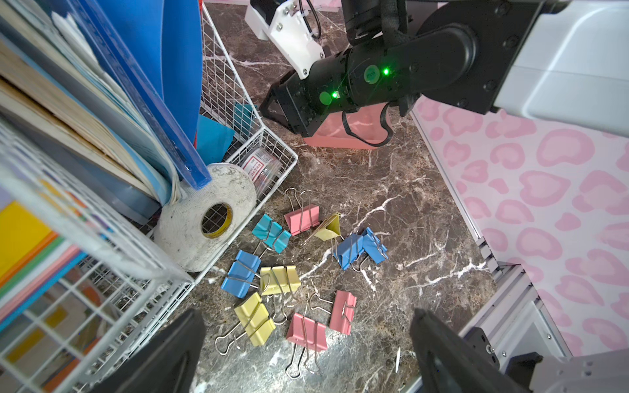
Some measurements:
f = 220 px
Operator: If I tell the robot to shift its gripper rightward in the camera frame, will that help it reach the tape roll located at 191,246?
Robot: No.
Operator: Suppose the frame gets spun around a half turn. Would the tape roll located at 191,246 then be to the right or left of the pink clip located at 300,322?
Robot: Right.
